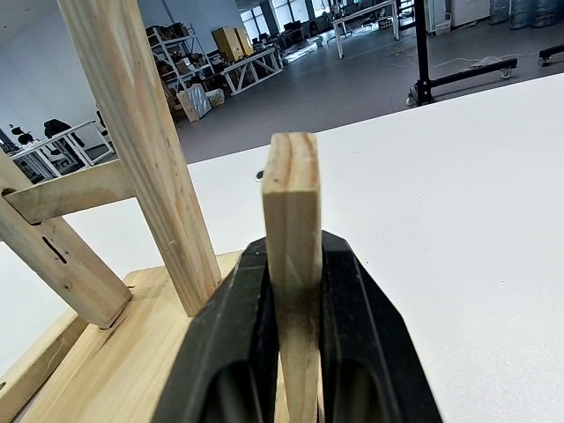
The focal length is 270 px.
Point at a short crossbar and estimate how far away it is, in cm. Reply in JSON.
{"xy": [293, 189], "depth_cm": 5.7}
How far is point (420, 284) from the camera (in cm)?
19.0
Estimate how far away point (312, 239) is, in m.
0.061
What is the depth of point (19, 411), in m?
0.203
